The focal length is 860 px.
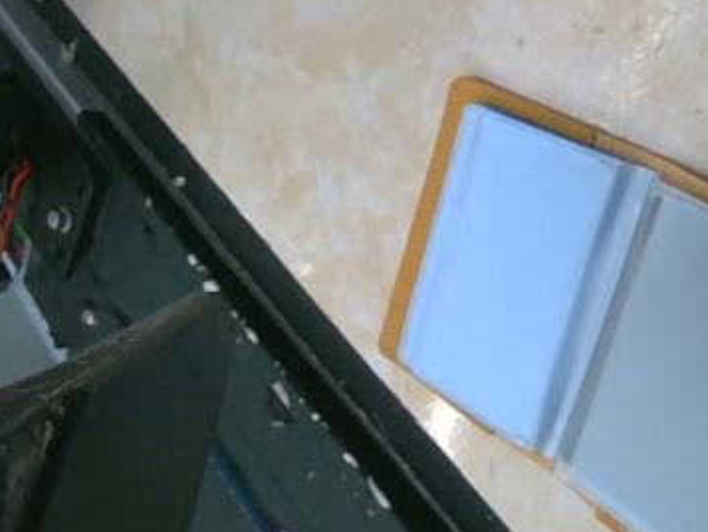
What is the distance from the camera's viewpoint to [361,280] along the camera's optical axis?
0.327 metres

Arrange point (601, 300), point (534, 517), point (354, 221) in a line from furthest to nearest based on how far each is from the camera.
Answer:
1. point (354, 221)
2. point (534, 517)
3. point (601, 300)

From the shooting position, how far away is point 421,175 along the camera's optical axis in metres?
0.299

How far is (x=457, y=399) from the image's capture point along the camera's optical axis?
0.283 meters

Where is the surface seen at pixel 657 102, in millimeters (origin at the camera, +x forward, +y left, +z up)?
(229, -85, 46)

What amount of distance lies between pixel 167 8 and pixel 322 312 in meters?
0.168

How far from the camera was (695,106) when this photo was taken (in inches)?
8.69

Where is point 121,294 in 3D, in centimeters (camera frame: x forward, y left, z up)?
(45.4, 11.2, -1.3)

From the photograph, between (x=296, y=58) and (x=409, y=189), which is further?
(x=296, y=58)

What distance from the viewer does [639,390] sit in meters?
0.229

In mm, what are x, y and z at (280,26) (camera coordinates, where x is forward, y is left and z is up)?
(351, 29, 97)

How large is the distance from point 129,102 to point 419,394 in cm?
23.2

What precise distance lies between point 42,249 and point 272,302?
179 mm

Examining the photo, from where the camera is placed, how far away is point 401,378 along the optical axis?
0.316 meters

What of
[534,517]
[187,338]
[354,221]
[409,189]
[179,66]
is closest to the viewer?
[187,338]

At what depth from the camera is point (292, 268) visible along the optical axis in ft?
1.173

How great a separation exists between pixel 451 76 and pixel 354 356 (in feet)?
0.383

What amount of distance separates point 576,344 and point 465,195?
0.060 meters

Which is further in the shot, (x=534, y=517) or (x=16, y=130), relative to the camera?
(x=16, y=130)

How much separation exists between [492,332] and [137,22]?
259 millimetres

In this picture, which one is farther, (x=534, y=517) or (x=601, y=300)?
(x=534, y=517)

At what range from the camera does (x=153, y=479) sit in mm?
124

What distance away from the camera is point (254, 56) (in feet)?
1.195
